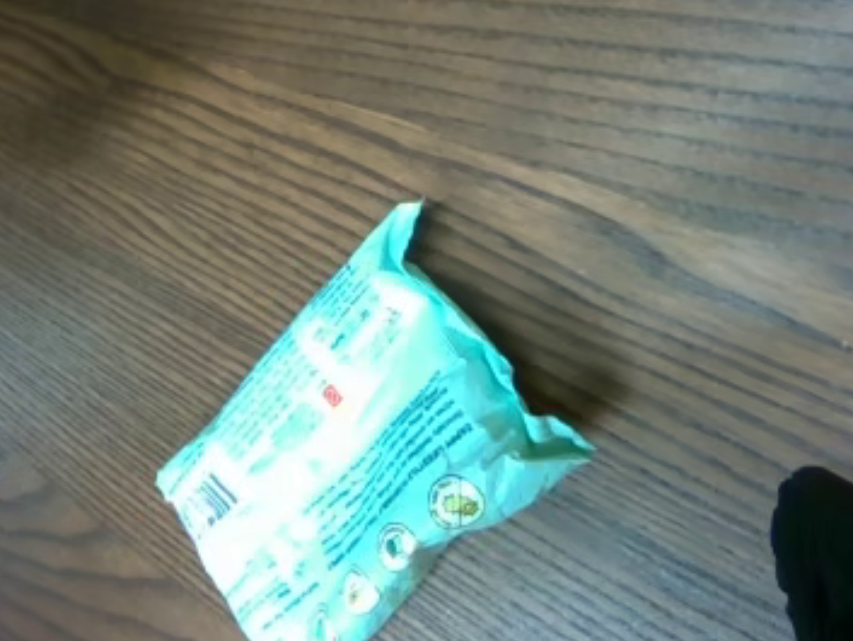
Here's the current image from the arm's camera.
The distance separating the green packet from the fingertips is 8.6 centimetres.
